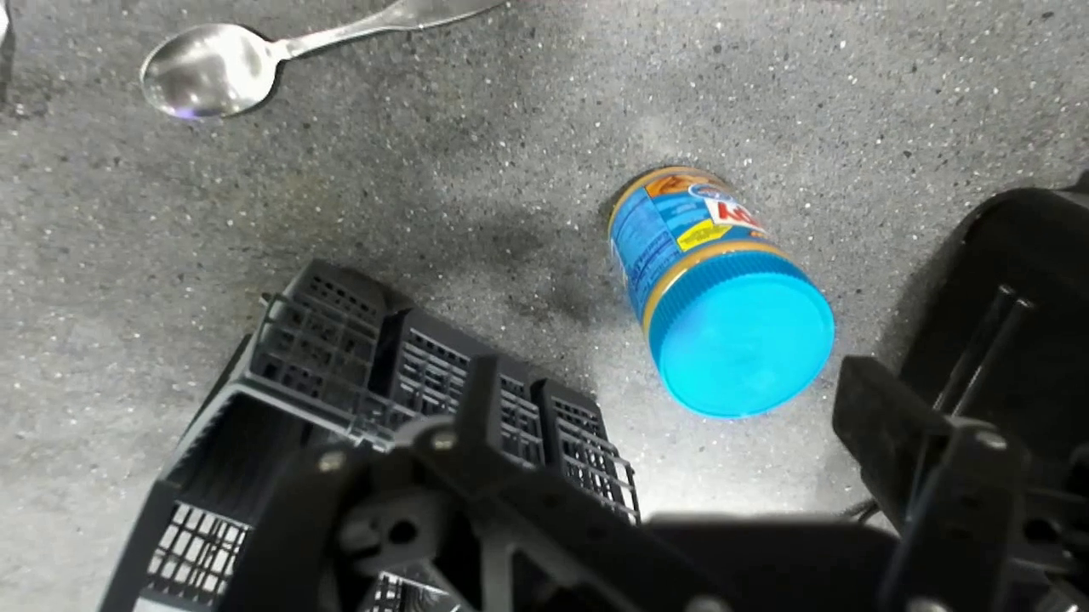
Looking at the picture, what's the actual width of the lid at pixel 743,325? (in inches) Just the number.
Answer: 2.7
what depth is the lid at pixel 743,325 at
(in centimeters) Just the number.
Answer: 24.3
